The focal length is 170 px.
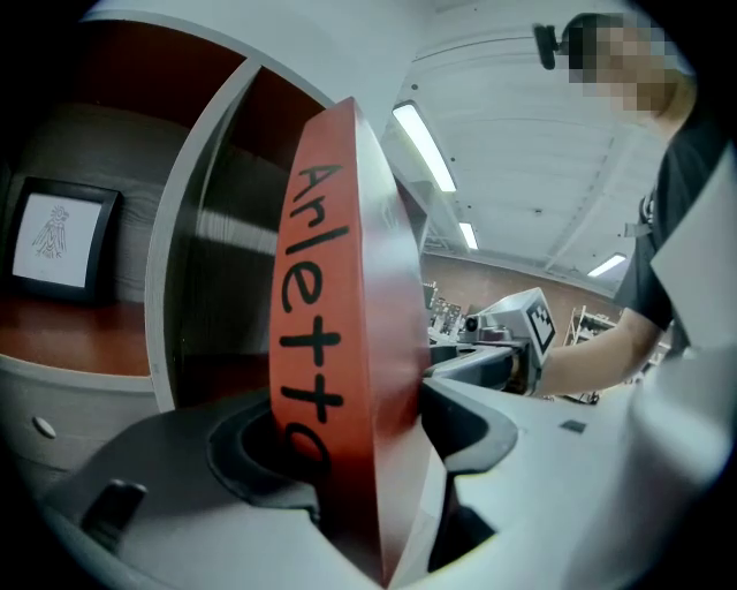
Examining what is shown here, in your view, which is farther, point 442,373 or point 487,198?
point 487,198

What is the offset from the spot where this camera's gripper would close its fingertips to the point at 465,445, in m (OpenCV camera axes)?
(0.038, 0.017, -0.050)

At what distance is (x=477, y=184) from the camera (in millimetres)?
2036

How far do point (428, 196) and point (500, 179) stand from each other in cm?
263.1

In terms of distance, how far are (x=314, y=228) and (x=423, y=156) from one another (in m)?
1.965

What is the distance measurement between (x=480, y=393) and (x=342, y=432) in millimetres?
69

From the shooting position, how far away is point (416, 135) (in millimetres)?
1156

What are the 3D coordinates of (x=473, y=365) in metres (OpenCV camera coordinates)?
(0.086, 0.058, 0.123)

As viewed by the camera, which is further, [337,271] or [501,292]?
[501,292]

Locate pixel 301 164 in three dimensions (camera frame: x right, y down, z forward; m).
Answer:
(-0.039, -0.077, 0.084)

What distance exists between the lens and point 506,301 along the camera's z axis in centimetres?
18.0

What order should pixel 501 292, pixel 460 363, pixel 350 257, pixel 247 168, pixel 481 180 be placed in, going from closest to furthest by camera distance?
pixel 350 257
pixel 460 363
pixel 247 168
pixel 481 180
pixel 501 292

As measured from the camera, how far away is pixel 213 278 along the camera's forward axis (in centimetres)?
16.6

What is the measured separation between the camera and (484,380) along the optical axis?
0.129 meters

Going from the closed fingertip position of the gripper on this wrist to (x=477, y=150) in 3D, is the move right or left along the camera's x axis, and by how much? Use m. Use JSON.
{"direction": "right", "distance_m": 1.250}

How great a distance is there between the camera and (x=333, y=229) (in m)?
0.066

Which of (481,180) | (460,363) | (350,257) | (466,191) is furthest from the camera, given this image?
(466,191)

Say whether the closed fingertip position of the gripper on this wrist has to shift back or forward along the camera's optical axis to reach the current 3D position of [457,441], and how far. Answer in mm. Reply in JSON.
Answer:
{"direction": "back", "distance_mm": 44}

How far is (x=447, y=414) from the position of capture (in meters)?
0.076

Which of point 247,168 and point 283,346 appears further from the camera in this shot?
point 247,168

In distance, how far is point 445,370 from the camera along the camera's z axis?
0.126m

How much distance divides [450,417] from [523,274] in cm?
534.8

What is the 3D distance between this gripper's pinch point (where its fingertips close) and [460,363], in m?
0.068

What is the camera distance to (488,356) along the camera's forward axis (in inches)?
4.98

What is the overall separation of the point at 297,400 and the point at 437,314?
2360mm

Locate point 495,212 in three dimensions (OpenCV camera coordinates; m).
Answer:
(2.225, -1.434, 2.453)
